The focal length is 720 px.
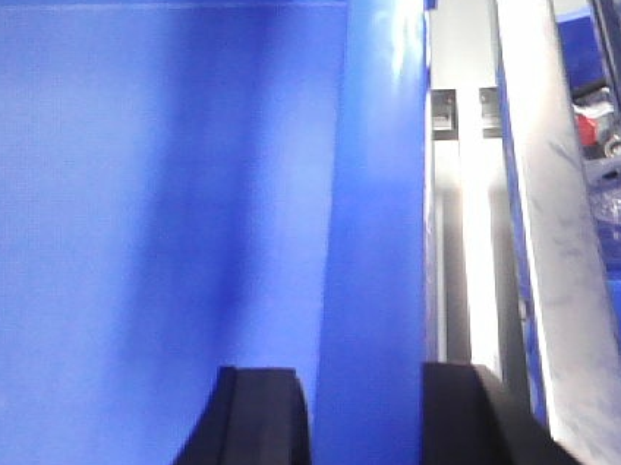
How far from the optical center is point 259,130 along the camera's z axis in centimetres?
31.8

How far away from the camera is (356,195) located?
4.99 inches

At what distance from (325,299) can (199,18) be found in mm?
259

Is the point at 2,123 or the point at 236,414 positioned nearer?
the point at 236,414

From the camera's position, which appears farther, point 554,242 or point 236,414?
point 554,242

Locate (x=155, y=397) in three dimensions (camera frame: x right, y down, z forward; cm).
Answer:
(-5.7, 6.1, 27.4)

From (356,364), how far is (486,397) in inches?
0.73

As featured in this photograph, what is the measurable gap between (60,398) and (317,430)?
0.678 ft

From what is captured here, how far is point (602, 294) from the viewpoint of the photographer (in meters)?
0.341

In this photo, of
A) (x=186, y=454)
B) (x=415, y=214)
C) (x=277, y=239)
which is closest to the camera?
(x=186, y=454)

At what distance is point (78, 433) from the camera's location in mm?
272

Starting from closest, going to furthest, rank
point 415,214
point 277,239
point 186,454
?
point 186,454, point 415,214, point 277,239

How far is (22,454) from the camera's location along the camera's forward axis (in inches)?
10.69

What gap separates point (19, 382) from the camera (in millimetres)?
283

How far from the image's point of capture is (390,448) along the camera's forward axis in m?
0.093

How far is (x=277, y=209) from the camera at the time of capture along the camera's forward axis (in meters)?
0.303

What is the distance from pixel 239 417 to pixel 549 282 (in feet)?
0.914

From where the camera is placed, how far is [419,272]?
11.5cm

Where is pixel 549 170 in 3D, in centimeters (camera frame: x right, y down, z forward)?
(12.6, -3.3, 37.7)

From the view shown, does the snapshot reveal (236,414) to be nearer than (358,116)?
Yes

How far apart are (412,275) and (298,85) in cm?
22.2

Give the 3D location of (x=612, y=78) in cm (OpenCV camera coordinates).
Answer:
(21.1, -10.8, 49.8)

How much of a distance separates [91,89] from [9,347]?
0.391ft
